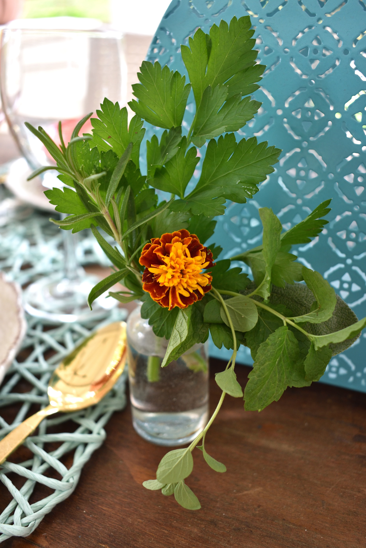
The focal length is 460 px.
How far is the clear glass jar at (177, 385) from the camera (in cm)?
32.6
